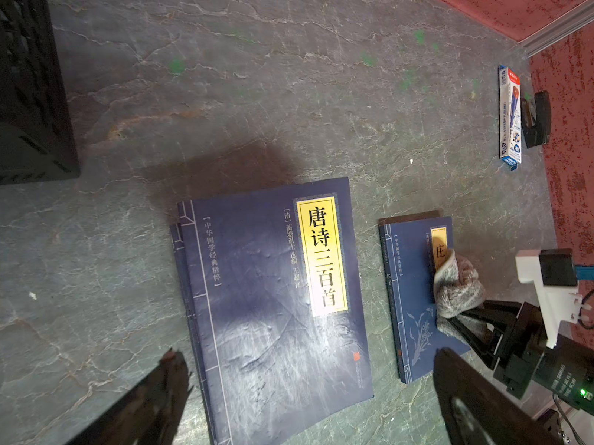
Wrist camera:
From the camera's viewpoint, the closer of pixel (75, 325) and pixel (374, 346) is pixel (75, 325).
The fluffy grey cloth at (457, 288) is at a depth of 30.6 centimetres.
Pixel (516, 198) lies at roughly 47.8 centimetres from the camera.
